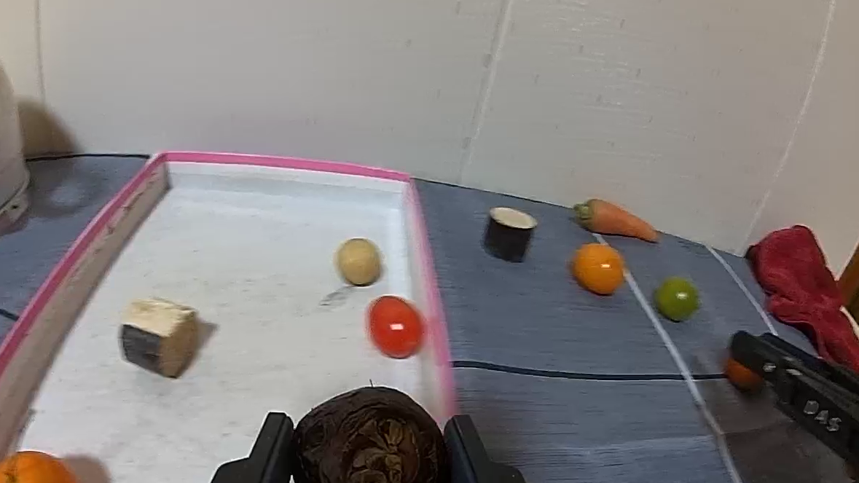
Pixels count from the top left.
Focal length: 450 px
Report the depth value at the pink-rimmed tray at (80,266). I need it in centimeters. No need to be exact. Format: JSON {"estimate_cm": 21}
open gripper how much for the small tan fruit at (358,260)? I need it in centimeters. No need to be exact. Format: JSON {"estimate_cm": 3}
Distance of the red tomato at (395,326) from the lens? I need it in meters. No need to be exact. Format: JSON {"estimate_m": 0.21}
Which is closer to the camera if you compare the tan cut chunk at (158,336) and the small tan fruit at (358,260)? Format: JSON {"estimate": "tan cut chunk"}
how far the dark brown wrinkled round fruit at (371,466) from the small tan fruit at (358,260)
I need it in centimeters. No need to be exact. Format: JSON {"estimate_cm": 16}
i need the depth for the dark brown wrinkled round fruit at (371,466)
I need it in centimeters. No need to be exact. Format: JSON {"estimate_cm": 10}
